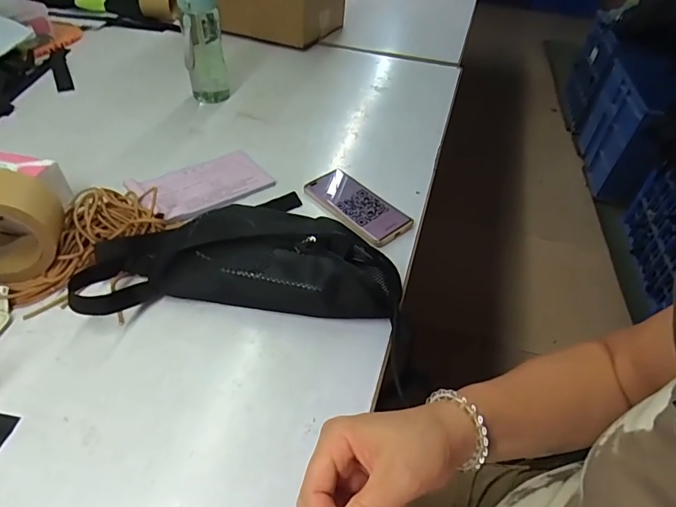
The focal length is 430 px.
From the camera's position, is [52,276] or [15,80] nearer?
[52,276]

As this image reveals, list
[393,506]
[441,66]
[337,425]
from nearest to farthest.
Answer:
[393,506] → [337,425] → [441,66]

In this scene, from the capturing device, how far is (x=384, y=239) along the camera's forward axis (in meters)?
0.584

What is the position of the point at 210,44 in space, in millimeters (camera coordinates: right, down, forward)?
(-230, -377, 774)

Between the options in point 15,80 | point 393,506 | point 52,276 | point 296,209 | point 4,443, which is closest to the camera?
point 393,506

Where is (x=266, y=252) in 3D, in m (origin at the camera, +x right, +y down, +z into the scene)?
(-0.081, -0.001, 0.485)

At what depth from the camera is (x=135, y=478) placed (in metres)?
0.369

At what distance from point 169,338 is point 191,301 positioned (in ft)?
0.166

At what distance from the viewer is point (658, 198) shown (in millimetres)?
1584

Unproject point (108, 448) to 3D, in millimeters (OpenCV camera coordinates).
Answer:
(-206, 175, 386)

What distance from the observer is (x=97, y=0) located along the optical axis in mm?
1127

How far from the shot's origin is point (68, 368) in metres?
0.438

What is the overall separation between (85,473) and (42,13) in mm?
1014

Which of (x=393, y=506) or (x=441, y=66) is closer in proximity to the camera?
(x=393, y=506)

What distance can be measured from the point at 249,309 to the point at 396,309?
0.169 meters

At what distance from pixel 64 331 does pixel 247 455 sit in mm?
251

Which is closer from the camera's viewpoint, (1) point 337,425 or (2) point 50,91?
(1) point 337,425

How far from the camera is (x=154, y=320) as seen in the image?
0.482m

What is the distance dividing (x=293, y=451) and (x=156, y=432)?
0.128 metres

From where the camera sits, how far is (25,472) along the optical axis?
36.7 cm

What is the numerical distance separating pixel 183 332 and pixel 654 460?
419 mm

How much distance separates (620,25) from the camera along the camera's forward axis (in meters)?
2.220

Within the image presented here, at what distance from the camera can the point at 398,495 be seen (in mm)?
253
